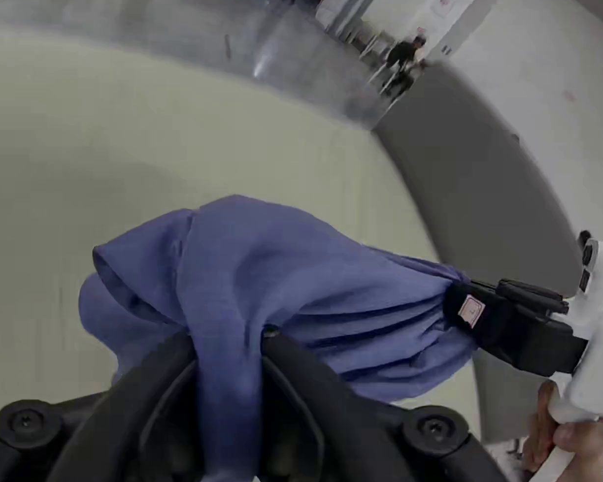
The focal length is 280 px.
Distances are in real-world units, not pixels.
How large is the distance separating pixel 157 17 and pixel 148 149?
7.625 feet

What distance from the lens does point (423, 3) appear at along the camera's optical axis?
17.982 feet

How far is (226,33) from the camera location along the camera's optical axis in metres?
2.20

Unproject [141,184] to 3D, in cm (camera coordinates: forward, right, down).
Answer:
(44.4, -29.0, -9.9)

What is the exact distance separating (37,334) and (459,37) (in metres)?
8.75

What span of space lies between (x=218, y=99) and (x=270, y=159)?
0.25 m

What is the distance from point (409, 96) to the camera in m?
1.10

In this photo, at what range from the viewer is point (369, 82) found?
4221 mm

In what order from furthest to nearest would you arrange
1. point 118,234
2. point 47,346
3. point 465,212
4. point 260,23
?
point 260,23 > point 465,212 > point 118,234 > point 47,346

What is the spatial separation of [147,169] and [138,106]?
0.20 meters

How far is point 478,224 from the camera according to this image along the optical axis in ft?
2.92

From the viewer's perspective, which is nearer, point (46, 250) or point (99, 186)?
point (46, 250)

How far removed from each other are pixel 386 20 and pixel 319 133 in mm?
7761

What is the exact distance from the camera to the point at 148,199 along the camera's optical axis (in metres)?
0.44

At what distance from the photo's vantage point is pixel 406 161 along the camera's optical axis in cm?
113.6

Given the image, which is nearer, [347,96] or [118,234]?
[118,234]

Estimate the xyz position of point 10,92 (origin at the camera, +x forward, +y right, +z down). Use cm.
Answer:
(30.5, -61.6, -30.4)

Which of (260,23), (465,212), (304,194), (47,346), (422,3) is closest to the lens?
(47,346)

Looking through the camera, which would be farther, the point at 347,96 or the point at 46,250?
the point at 347,96

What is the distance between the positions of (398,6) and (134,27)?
289.73 inches

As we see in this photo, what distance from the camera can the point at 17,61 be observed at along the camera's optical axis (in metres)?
0.33

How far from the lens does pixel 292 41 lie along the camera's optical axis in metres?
3.26

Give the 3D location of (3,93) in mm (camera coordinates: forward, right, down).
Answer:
(291, -627, -298)
